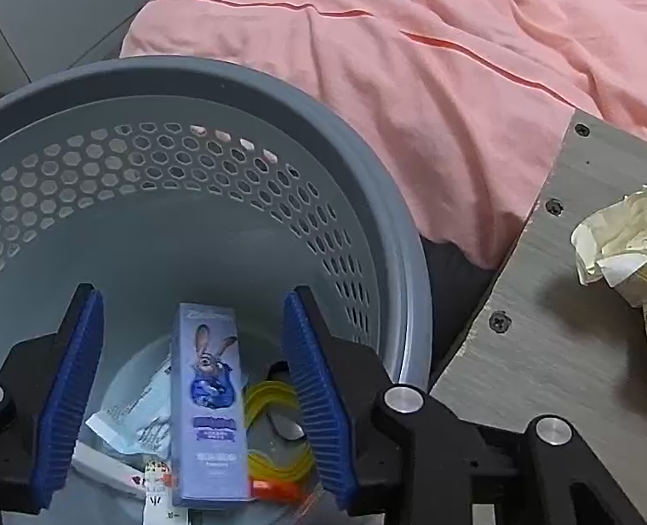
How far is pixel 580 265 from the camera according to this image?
0.167 metres

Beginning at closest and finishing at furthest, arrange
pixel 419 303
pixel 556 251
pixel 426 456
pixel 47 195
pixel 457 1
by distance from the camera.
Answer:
pixel 426 456 → pixel 419 303 → pixel 556 251 → pixel 47 195 → pixel 457 1

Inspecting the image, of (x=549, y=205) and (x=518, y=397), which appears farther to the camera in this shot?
(x=549, y=205)

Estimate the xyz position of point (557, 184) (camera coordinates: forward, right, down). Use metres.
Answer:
(0.211, 0.103, -0.029)

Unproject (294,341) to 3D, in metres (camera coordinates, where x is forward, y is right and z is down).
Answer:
(0.115, -0.006, 0.017)

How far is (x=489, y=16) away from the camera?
1.298 ft

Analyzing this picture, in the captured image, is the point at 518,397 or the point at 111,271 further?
the point at 111,271

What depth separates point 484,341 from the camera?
18.2 centimetres

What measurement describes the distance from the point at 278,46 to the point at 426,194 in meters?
0.201

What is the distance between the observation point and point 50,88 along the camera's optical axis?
0.758 feet

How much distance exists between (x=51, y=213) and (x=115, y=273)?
73 millimetres

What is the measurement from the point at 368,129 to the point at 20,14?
1069mm

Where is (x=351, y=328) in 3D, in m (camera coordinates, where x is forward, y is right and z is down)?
(0.254, 0.014, 0.032)

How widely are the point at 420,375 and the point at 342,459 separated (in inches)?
3.30

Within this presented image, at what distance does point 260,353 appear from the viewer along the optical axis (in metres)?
0.417

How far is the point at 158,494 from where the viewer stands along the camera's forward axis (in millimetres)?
348

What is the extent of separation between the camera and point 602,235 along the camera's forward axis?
16.5 cm

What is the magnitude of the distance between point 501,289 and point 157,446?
0.282m

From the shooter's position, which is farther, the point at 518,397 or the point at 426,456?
the point at 518,397

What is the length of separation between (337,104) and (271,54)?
9.5 centimetres

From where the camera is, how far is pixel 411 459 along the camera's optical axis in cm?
7.6

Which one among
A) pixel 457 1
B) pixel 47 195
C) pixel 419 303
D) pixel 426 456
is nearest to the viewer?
pixel 426 456

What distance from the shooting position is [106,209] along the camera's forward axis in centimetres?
30.5
